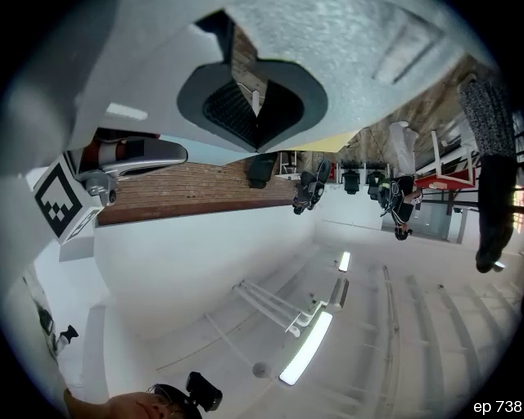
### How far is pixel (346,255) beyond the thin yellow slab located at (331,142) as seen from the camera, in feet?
Approx. 7.7 ft.

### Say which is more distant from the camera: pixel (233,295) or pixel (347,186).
Pixel (347,186).

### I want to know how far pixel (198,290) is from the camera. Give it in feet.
Approx. 4.9 ft.

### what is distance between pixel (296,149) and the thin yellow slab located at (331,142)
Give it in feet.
Approx. 1.1 ft.

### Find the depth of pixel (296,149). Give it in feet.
Approx. 3.4 ft.

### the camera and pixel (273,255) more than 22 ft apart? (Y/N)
N.

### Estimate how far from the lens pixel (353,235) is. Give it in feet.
Approx. 12.7 ft.

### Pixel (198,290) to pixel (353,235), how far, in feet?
Approx. 16.2 ft.

